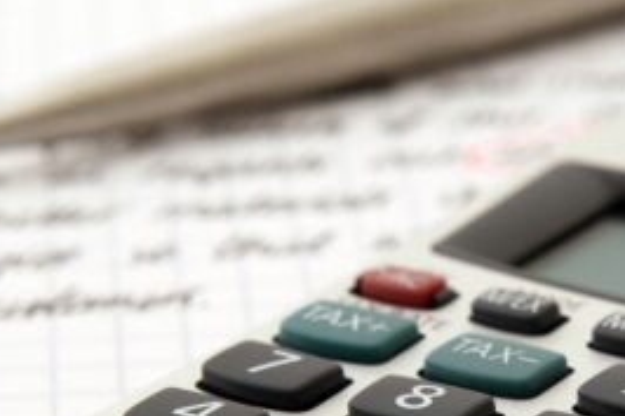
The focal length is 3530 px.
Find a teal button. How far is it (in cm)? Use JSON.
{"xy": [494, 365], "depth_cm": 28.6}
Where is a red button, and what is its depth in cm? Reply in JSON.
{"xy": [402, 287], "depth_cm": 30.1}
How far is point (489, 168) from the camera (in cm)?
37.1
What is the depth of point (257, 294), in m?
0.336
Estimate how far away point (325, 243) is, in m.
0.349
